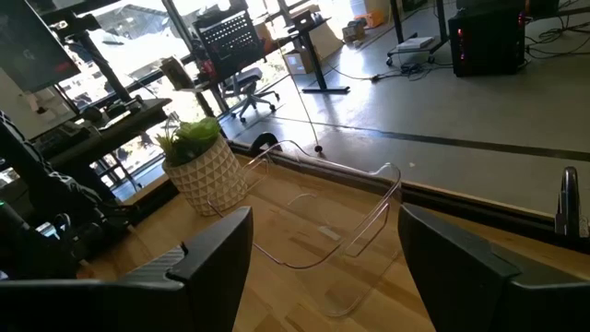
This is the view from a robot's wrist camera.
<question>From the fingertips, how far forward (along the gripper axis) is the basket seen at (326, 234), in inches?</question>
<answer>About 11.4 in.</answer>
